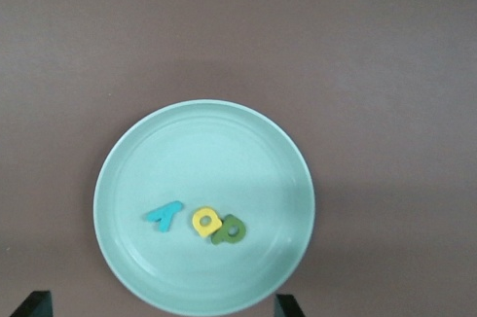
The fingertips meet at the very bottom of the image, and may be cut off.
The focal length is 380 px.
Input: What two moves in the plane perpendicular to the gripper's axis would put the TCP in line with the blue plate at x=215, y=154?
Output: Right 3.5 centimetres, then up 4.8 centimetres.
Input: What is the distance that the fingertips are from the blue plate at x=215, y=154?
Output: Approximately 20.3 centimetres.
